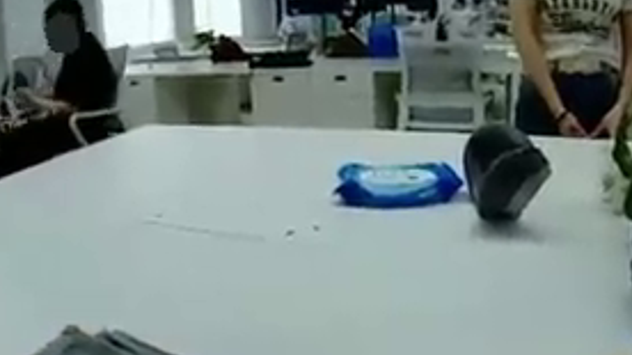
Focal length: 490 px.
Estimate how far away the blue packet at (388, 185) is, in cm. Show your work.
Real span ≈ 17.3 cm
Opposite edges: (340, 185), (461, 185)
Span in pixels = 461 - 340 = 121 px
Distance from the camera = focal length * real span / span in pixels = 490 * 17.3 / 121 = 70.1 cm
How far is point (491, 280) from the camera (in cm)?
44.4
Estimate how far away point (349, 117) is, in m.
2.90
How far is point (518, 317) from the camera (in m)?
0.38
